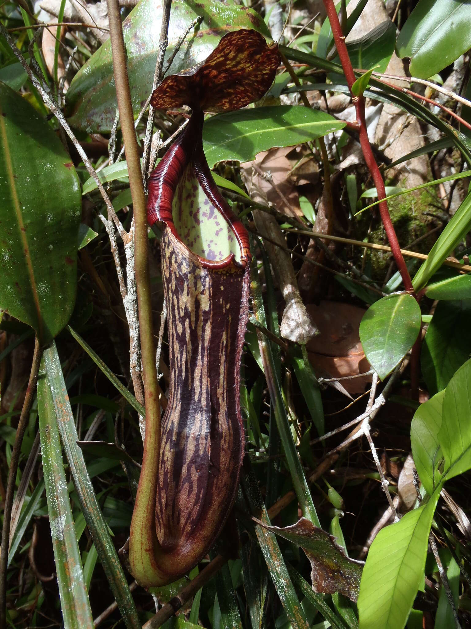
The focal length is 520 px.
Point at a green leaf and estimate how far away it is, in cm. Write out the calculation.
Pixel: (262, 131)
Edges: (203, 141), (343, 123)
Span in the image = sqrt((343 - 203)^2 + (141 - 123)^2) = 141 px
Actual span ≈ 5.4 cm
Depth = focal length * actual span / span in the image = 520 * 5.4 / 141 = 19.9 cm
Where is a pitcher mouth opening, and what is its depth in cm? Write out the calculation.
Pixel: (197, 204)
Edges: (171, 148), (224, 267)
Span in the image = sqrt((224 - 171)^2 + (267 - 148)^2) = 130 px
Actual span ≈ 4.9 cm
Depth = focal length * actual span / span in the image = 520 * 4.9 / 130 = 19.6 cm
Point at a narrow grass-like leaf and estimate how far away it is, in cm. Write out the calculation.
Pixel: (279, 402)
Edges: (252, 257), (312, 523)
Span in the image = sqrt((312 - 252)^2 + (523 - 257)^2) = 273 px
Actual span ≈ 10.5 cm
Depth = focal length * actual span / span in the image = 520 * 10.5 / 273 = 20.0 cm
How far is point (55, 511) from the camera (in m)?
0.167
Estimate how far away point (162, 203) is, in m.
0.173
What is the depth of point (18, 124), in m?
0.187
